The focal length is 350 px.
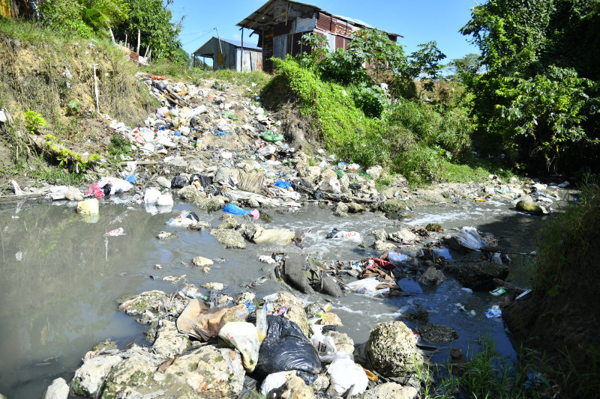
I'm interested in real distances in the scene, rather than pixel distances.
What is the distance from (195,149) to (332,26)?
34.7ft

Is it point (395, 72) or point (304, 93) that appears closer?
point (304, 93)

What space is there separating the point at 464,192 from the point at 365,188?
10.2ft

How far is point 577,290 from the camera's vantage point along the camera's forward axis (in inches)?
103

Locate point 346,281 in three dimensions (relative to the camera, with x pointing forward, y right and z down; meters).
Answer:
(4.30, 0.58, 1.02)

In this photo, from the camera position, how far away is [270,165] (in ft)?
30.5

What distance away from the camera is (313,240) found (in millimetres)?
5637

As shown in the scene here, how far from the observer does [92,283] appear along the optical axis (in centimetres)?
374

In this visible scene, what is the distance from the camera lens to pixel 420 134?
1130 cm

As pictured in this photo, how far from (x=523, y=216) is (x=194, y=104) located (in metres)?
9.95

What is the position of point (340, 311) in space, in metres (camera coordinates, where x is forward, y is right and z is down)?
(3.62, 0.43, 1.17)

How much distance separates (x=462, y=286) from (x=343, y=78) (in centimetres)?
1030

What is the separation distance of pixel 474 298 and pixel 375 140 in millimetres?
6973

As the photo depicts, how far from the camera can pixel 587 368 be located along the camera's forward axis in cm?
216

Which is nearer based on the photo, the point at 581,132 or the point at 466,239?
the point at 466,239

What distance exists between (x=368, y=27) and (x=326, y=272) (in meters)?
16.4

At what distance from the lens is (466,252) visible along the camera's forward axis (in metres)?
5.41

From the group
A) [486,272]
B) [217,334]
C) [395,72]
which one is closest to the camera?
[217,334]

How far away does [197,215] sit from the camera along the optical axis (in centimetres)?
626

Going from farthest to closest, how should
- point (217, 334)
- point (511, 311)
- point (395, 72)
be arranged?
point (395, 72) → point (511, 311) → point (217, 334)

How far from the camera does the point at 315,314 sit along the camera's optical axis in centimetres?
339

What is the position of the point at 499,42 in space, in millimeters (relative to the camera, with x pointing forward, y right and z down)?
(12484, 7153, -5658)

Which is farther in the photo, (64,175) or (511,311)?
(64,175)
